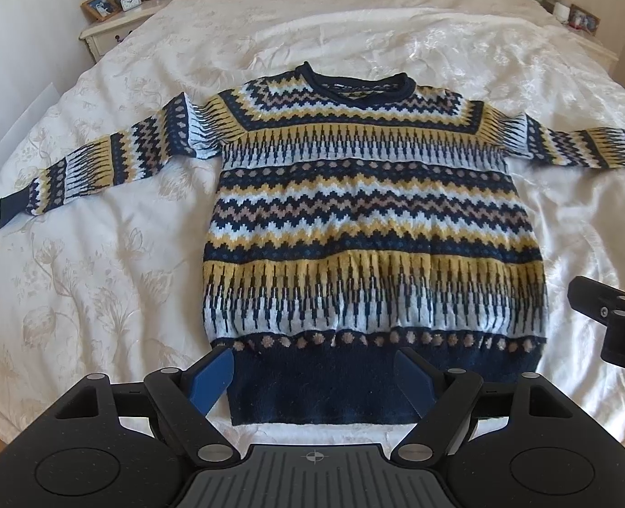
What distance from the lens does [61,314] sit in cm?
30.2

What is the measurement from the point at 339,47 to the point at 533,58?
21.34 inches

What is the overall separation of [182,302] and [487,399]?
0.302 m

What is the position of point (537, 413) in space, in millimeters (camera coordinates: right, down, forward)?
(64, 44, 72)

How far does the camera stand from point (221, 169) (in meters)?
0.424

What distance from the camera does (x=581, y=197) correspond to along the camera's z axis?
381 mm

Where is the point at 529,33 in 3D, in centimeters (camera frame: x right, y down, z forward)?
(71.4, -75.1, 76.8)

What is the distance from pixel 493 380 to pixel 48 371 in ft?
1.495

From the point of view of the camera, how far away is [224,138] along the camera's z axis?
439 mm

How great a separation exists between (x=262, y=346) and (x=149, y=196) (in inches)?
10.06

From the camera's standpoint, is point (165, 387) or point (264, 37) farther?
point (264, 37)

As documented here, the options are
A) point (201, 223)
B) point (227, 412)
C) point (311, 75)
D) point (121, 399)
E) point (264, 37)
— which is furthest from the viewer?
point (264, 37)

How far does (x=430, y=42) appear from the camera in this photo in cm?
61.3

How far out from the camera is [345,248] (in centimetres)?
34.0

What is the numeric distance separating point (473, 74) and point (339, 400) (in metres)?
0.640

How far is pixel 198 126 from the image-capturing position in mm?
437

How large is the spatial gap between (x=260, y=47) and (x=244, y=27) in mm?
171

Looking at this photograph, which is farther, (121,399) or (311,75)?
(311,75)

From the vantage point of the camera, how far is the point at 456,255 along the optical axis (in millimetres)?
334

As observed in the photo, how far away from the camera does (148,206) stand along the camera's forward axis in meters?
0.389

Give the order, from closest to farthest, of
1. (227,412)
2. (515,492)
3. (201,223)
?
(515,492) < (227,412) < (201,223)

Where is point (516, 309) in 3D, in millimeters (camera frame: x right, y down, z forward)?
(215, 55, 307)

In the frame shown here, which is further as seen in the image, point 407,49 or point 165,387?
point 407,49
